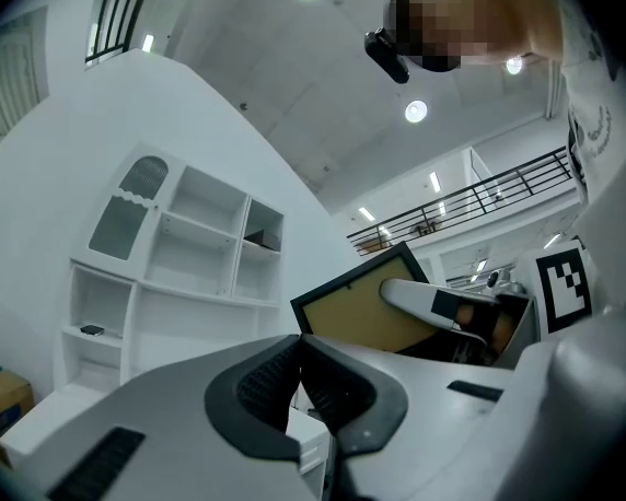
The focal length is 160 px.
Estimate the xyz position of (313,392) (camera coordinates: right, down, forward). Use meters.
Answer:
(0.002, 0.091, 0.086)

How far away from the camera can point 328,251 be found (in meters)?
1.930

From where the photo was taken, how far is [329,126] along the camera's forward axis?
362.5 centimetres

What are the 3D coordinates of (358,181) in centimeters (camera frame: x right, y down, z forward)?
(140.9, -213.9, 484.6)

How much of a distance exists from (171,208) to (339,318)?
1.093 metres

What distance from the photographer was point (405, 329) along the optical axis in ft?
0.482

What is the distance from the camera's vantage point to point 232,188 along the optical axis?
2.894 feet

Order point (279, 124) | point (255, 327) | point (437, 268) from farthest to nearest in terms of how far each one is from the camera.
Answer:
point (279, 124) → point (437, 268) → point (255, 327)

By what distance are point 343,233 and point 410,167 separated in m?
3.819

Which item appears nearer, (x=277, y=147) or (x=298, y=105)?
(x=298, y=105)

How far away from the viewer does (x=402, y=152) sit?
3.974 m

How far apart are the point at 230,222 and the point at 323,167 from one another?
4501 mm

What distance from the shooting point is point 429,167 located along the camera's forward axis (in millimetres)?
3943

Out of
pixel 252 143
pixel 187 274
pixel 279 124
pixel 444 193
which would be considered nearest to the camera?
pixel 187 274

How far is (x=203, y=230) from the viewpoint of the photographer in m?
0.719

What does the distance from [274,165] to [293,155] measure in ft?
10.649

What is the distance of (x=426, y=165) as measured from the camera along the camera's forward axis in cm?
399.0

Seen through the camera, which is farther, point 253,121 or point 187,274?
point 253,121

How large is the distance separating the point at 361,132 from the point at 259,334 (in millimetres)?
4854

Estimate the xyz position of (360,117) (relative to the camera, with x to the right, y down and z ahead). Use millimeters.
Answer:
(1207, -3256, 3403)

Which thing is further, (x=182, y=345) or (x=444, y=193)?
(x=444, y=193)

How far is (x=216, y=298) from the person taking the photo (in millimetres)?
650

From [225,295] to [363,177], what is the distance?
509.7 centimetres
